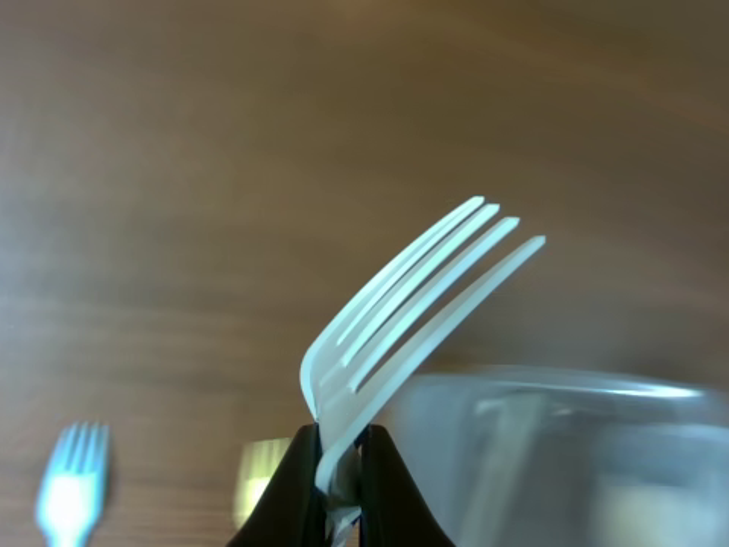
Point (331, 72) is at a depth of 0.316 meters.
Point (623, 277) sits 0.359 meters from the camera.
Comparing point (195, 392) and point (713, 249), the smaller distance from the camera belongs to point (195, 392).
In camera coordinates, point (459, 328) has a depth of 0.319 meters.
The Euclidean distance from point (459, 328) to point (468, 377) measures 0.031 meters.
